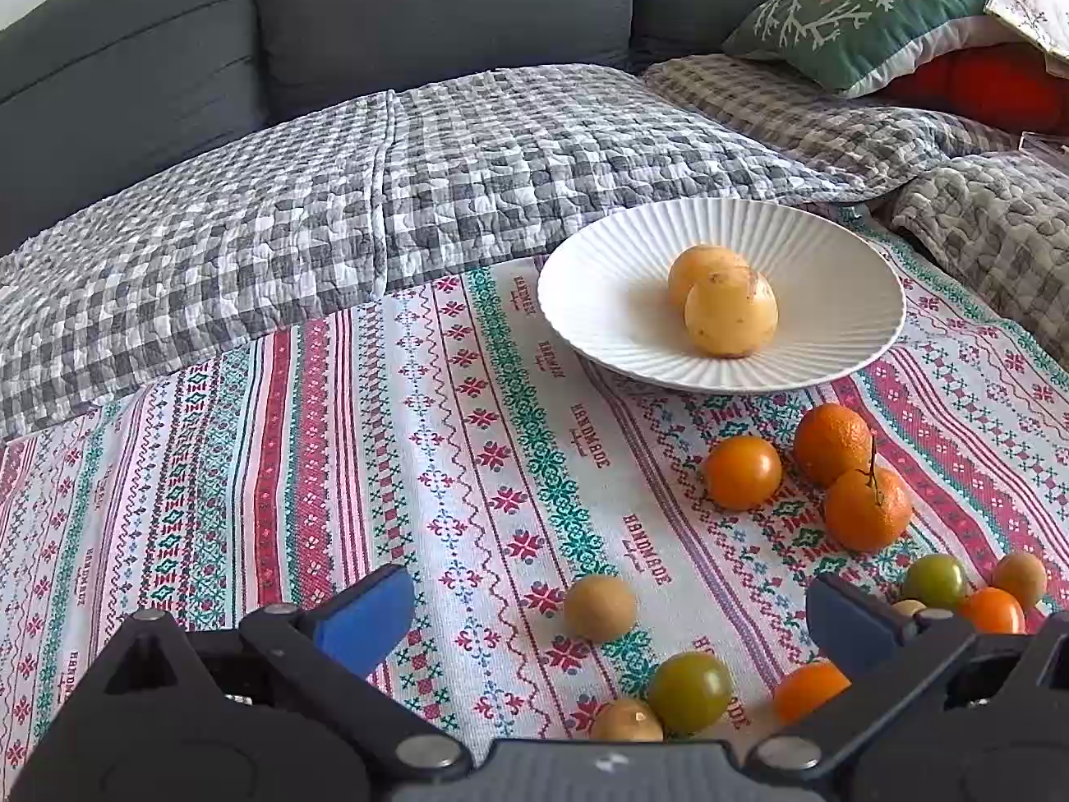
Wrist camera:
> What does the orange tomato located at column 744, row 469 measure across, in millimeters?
approx. 35 millimeters
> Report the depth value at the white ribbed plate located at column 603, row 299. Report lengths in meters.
approx. 0.36 meters
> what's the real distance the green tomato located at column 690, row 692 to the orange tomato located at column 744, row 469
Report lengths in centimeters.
approx. 11 centimeters
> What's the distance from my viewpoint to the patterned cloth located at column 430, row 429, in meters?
approx. 0.32 meters
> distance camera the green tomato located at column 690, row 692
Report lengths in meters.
approx. 0.19 meters
